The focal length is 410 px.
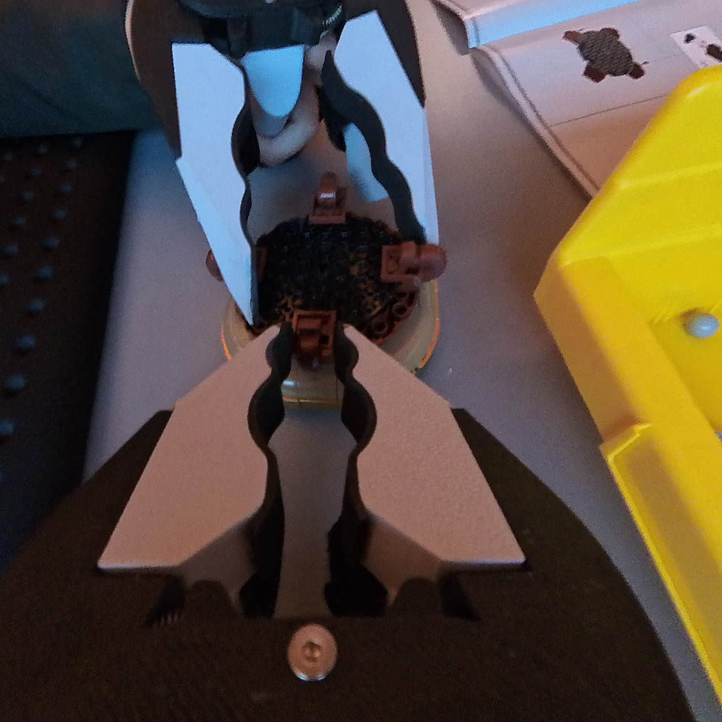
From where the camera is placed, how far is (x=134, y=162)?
265mm

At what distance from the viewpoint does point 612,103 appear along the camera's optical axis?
26.0 cm

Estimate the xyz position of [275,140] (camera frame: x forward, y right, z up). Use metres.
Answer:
(0.216, -0.046, 0.117)

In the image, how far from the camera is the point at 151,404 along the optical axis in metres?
0.183

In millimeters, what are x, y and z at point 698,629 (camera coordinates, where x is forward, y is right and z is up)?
(118, 87, -71)

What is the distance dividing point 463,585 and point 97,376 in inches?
7.66

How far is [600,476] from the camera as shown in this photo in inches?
6.49

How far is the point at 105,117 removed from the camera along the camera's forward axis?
242 mm

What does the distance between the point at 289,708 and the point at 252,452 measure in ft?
0.145

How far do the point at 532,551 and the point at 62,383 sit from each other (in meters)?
0.194

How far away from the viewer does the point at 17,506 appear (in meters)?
0.144

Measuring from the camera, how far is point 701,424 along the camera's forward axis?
122mm

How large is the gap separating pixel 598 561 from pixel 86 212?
27.1cm

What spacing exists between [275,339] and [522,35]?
31.1 centimetres

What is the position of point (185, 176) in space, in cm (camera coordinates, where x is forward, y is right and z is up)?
(14.6, -6.5, 6.8)

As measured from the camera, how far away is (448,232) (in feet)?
0.734

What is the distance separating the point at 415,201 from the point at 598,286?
7.1 cm

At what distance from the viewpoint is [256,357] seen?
110 mm
